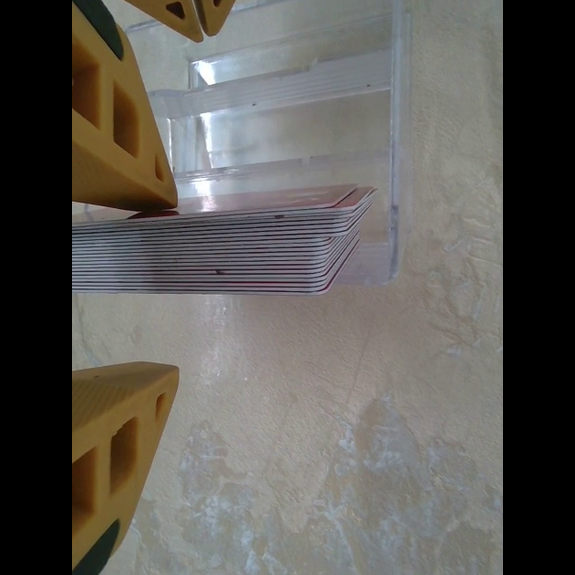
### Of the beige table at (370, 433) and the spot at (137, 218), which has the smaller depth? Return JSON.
{"result": "spot at (137, 218)"}

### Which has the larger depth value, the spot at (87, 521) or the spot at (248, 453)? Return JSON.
{"result": "spot at (248, 453)"}

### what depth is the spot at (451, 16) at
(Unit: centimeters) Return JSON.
{"result_cm": 14.1}

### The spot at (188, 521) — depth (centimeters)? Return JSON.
{"result_cm": 17.1}

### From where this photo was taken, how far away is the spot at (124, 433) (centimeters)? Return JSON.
{"result_cm": 7.3}

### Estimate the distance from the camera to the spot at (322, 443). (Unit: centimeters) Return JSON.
{"result_cm": 15.1}

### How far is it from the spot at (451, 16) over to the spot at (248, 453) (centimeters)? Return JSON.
{"result_cm": 20.2}

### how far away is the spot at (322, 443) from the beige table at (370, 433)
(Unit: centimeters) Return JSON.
{"result_cm": 2.1}

